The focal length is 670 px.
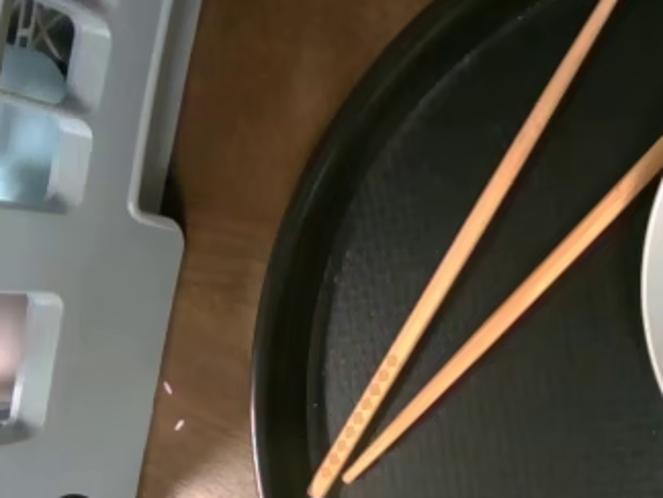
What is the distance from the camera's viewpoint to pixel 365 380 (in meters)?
0.275

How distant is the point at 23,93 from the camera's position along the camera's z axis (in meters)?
0.268

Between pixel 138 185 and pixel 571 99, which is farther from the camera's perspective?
pixel 138 185

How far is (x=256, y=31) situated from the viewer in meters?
0.320

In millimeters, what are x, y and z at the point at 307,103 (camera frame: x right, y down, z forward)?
(-9, -64, 302)

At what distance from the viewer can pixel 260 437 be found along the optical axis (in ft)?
0.917

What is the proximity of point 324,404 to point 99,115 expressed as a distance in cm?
15.0

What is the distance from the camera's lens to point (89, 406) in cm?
30.9

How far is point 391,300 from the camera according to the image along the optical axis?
27.0 centimetres

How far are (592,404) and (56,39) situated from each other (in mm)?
295

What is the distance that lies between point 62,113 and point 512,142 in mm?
175

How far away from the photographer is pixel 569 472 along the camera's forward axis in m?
0.228

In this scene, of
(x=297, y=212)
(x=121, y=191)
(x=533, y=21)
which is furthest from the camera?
(x=121, y=191)

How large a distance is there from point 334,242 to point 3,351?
5.67 inches

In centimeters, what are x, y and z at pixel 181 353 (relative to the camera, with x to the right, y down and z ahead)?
(-7.2, 5.1, 33.4)

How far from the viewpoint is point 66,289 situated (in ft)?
0.948

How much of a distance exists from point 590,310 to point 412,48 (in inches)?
4.64

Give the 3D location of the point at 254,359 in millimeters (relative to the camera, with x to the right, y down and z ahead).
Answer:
(-31, 47, 282)

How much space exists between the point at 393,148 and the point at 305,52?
6.6cm

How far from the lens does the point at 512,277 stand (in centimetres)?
24.4

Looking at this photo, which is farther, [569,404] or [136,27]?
[136,27]

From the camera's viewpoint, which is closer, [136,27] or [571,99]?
[571,99]

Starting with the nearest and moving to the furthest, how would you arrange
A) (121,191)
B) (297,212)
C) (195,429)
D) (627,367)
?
1. (627,367)
2. (297,212)
3. (121,191)
4. (195,429)
